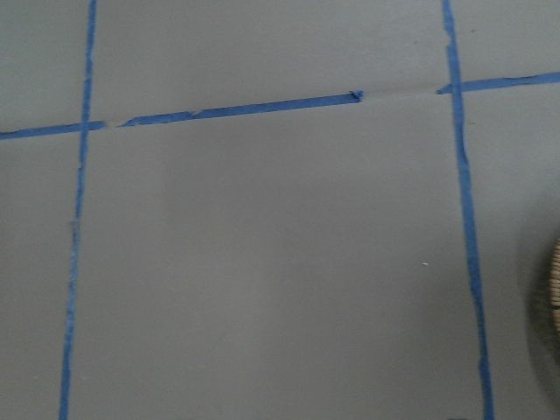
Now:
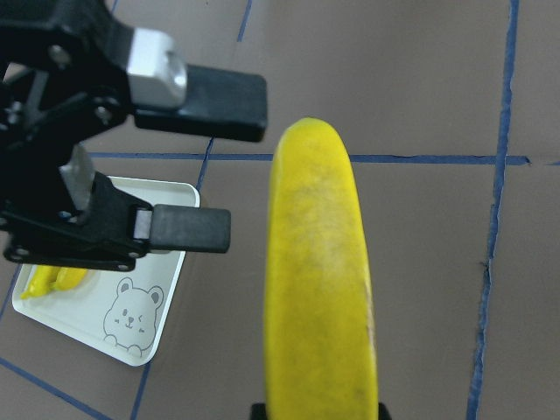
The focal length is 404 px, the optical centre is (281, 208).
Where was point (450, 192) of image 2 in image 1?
[46, 162]
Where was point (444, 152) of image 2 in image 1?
[40, 124]
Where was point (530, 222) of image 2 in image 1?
[106, 180]
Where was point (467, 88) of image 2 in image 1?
[57, 61]
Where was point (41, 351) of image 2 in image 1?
out of view
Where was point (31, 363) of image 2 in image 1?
out of view
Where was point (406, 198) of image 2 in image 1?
[11, 173]
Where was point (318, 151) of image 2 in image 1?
out of view
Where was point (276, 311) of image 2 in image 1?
out of view
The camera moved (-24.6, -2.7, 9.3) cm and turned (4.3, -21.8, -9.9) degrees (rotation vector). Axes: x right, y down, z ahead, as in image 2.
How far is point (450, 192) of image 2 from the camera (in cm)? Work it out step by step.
Match in image 1: (46, 162)
Lens distortion: small
With the camera's turn undone = (46, 162) rotated by (-4.3, 21.8, 9.9) degrees = (229, 174)
Disparity in x = 229 − 450 = -221 px
Pixels from centre = 229 − 281 = -52 px
Depth = (focal length × move right − pixels from centre × move ahead) ÷ disparity = (404 × (-24.6) − (-52) × 9.3) ÷ (-221) = (-9938.4 − (-483.6)) ÷ (-221) = -9454.8 ÷ (-221) = 42.8 cm
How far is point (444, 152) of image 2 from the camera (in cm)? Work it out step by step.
Match in image 1: (40, 124)
Lens distortion: small
With the camera's turn undone = (40, 124) rotated by (-4.3, 21.8, 9.9) degrees = (231, 141)
Disparity in x = 231 − 444 = -213 px
Pixels from centre = 231 − 281 = -50 px
Depth = (focal length × move right − pixels from centre × move ahead) ÷ disparity = (404 × (-24.6) − (-50) × 9.3) ÷ (-213) = (-9938.4 − (-465)) ÷ (-213) = -9473.4 ÷ (-213) = 44.5 cm
